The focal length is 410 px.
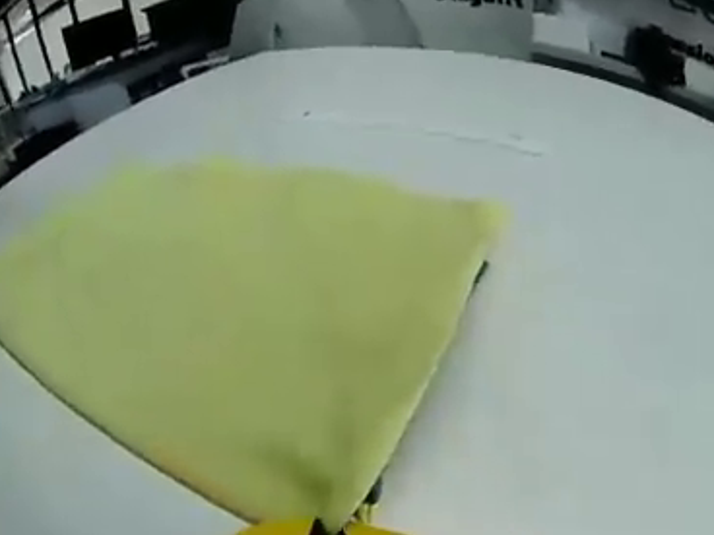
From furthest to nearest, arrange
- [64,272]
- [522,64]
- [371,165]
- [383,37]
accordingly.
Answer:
1. [383,37]
2. [522,64]
3. [371,165]
4. [64,272]

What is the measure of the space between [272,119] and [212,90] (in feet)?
0.975

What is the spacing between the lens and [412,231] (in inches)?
8.62

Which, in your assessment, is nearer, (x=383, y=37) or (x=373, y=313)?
(x=373, y=313)

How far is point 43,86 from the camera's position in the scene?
3.770 metres

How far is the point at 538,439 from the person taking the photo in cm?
13.5

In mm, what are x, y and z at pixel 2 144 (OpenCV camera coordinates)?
(-3589, -1511, 2957)

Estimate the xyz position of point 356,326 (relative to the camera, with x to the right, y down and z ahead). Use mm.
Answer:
(0, 24, 167)

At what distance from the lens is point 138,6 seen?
2979mm

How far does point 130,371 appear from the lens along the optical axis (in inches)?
6.54

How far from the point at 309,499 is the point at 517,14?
8.559ft

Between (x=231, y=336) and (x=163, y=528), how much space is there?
8.7cm

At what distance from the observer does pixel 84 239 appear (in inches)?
10.62

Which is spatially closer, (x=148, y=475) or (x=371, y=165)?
(x=148, y=475)

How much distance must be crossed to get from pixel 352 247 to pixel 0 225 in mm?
435

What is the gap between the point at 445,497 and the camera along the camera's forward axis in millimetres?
120

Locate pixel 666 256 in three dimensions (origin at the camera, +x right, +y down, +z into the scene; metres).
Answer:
(0.213, -0.018, 0.224)

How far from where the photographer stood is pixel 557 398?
149 millimetres

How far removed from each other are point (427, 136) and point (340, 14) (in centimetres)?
229.4

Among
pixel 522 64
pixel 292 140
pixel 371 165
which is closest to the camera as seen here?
pixel 371 165

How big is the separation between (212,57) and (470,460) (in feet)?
8.119

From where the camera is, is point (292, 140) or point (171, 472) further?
point (292, 140)

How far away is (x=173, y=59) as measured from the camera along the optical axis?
196.3 cm
